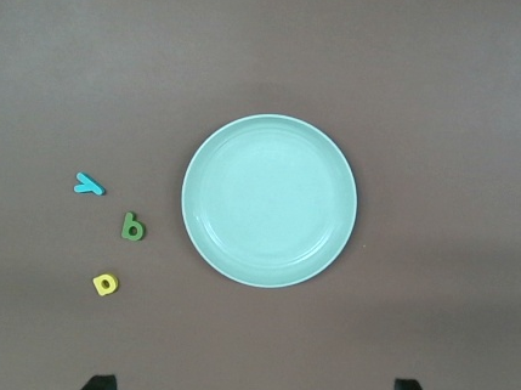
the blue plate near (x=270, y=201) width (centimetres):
20
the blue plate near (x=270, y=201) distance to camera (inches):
22
